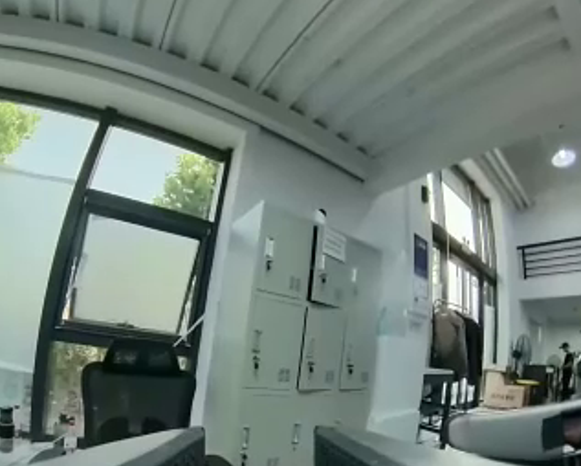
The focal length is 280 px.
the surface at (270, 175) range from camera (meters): 2.00
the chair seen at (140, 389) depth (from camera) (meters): 0.96
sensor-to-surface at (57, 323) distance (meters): 1.18
